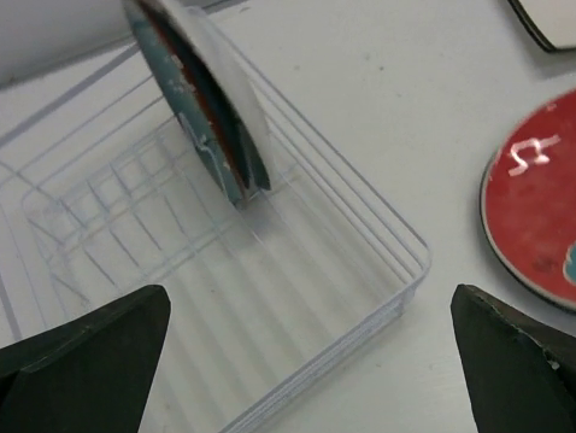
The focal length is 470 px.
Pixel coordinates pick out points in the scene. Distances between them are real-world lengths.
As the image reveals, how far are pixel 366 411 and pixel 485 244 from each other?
0.18 m

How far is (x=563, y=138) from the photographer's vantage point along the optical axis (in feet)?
1.38

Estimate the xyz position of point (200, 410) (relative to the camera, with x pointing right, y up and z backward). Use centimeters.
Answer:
(-8.0, -17.8, -42.8)

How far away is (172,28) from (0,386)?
0.32 meters

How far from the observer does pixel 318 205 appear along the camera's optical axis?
1.614 feet

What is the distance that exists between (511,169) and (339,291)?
19.5 centimetres

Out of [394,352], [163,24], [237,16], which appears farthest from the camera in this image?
[237,16]

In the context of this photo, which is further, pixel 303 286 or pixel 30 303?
pixel 30 303

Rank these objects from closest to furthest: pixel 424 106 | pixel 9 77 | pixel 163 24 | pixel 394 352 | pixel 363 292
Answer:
pixel 163 24 → pixel 394 352 → pixel 363 292 → pixel 424 106 → pixel 9 77

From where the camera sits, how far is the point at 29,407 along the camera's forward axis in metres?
0.08

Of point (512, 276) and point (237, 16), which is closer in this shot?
point (512, 276)

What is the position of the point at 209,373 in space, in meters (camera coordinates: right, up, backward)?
(-0.074, -0.148, -0.442)

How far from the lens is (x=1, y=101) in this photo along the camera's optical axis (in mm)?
735

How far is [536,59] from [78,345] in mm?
543

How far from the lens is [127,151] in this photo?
0.61 m

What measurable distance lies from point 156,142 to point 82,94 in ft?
0.56

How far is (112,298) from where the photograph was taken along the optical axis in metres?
0.51

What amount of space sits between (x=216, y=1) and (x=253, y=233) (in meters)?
0.40

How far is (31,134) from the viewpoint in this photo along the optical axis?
2.227 feet

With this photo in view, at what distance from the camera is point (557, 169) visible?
41.1 cm

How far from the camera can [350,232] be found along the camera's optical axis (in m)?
0.47

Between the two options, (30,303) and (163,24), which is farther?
(30,303)

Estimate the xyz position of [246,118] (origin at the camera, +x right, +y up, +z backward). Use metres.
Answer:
(-0.030, 0.072, -0.358)
